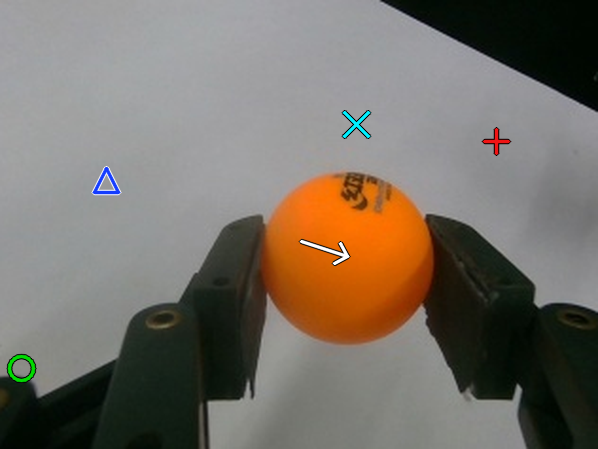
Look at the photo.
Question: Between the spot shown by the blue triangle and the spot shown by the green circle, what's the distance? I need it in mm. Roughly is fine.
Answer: Approx. 96 mm

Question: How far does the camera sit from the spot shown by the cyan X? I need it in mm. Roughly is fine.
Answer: Approx. 285 mm

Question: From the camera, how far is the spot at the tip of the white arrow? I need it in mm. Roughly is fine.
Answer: Approx. 70 mm

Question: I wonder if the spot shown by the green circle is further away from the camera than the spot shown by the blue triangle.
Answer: Nope

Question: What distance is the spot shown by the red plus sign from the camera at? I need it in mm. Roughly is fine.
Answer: Approx. 310 mm

